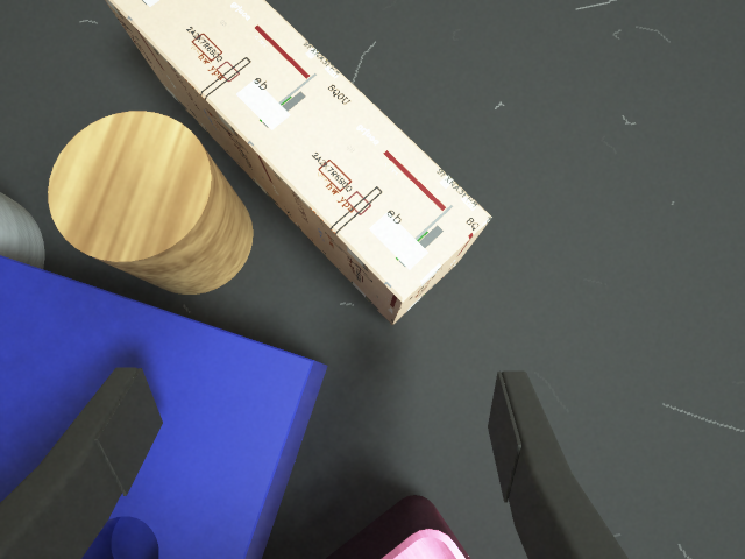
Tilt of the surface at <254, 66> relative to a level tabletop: 0°
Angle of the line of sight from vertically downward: 12°
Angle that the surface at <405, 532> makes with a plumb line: 1°
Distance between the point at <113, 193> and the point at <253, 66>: 5 cm
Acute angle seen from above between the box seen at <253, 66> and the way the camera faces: 46°
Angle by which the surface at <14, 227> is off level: 87°
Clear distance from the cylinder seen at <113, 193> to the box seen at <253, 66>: 1 cm
